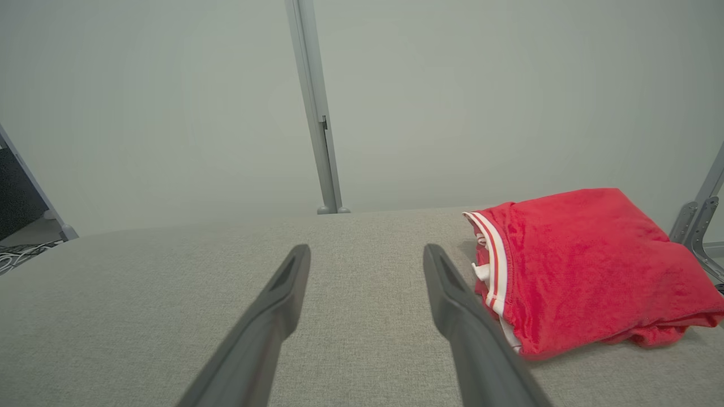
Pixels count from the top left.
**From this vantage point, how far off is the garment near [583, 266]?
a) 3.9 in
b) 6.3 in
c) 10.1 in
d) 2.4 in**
c

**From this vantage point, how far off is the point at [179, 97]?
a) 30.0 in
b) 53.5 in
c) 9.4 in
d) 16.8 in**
a

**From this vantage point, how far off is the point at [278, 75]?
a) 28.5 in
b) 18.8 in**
a

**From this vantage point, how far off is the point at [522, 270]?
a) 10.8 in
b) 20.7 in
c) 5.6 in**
a

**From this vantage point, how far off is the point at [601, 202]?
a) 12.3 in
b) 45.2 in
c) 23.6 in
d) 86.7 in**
a

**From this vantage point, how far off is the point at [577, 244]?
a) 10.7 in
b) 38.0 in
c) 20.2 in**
a

